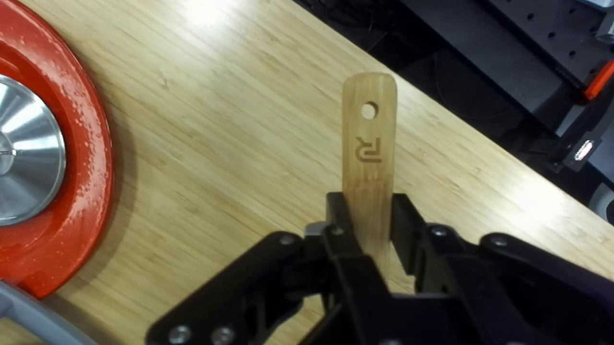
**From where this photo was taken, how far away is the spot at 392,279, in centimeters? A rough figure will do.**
about 30 cm

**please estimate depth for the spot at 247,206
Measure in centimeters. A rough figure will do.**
about 29 cm

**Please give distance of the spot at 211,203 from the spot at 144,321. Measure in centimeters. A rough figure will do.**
about 12 cm

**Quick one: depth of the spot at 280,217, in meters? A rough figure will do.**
about 0.29 m

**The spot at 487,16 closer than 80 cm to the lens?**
yep

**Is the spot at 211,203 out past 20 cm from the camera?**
yep

